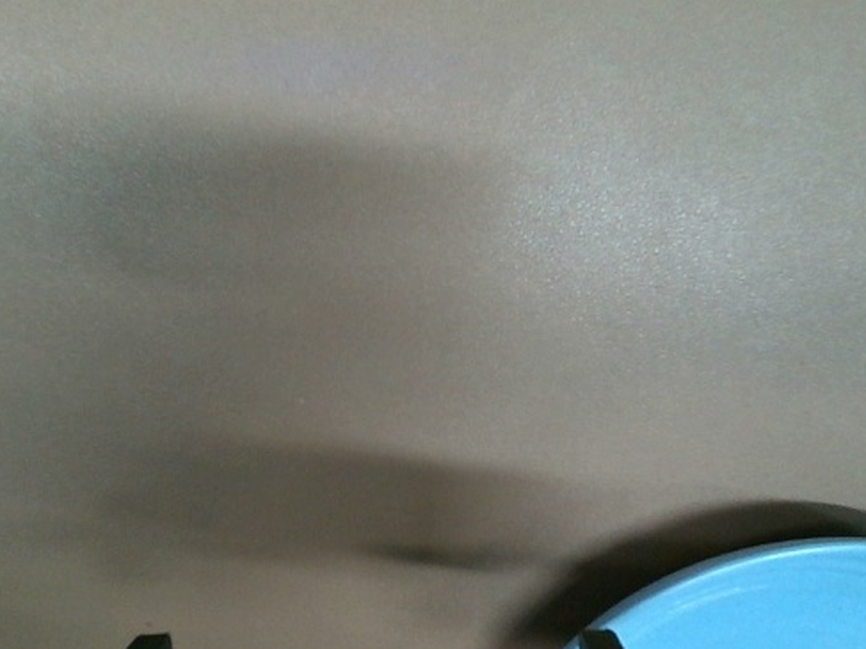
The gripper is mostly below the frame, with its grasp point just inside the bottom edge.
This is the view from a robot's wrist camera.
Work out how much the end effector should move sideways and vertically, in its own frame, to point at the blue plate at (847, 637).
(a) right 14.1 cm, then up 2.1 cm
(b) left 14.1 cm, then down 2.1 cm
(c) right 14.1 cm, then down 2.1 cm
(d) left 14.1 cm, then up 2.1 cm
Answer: c
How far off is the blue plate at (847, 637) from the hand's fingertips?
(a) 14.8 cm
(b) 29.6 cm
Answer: a
